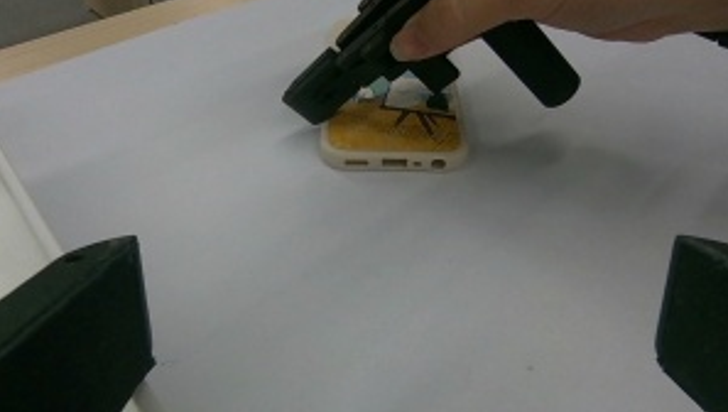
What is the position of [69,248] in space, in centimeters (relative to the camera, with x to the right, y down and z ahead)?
(-13.4, 2.0, 24.0)

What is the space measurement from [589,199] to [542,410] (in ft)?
0.42

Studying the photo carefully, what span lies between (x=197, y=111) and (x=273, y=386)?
0.20m

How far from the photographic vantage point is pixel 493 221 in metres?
0.26

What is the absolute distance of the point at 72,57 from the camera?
376mm

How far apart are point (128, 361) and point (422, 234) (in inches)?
7.32

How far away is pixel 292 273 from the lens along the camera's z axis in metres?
0.24

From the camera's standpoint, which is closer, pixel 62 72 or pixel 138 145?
pixel 138 145

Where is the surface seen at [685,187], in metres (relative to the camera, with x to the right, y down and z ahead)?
(0.174, -0.010, 0.288)

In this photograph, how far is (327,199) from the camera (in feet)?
0.90

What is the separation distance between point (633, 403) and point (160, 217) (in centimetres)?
22.0

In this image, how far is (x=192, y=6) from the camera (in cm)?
49.2

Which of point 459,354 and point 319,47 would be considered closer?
point 459,354

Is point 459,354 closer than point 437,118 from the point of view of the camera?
Yes

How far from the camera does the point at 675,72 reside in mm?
383

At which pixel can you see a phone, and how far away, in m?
[395,133], 0.294 m

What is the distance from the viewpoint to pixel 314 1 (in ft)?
1.50

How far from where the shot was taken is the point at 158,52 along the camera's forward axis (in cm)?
38.4
